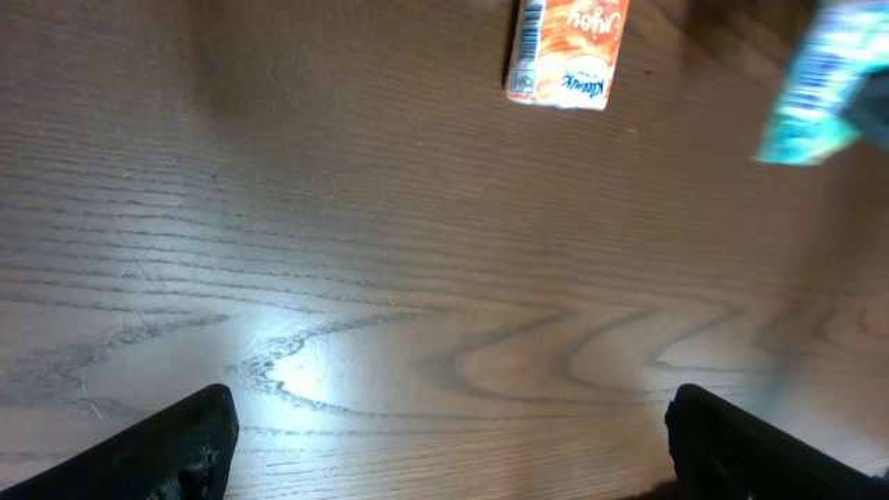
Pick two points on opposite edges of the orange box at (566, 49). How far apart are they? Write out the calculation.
Real size ≈ 5.3 cm
Edges: (514, 40), (615, 59)
Size in the image = √((615 - 514)² + (59 - 40)²) = 103 px
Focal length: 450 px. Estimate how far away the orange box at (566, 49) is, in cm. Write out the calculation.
Distance from the camera = focal length × real size / size in the image = 450 × 5.3 / 103 = 23.2 cm
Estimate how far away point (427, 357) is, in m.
0.290
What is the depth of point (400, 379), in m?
0.287
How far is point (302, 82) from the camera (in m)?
0.210
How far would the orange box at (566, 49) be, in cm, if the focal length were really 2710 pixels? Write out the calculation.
Distance from the camera = focal length × real size / size in the image = 2710 × 5.3 / 103 = 139.4 cm
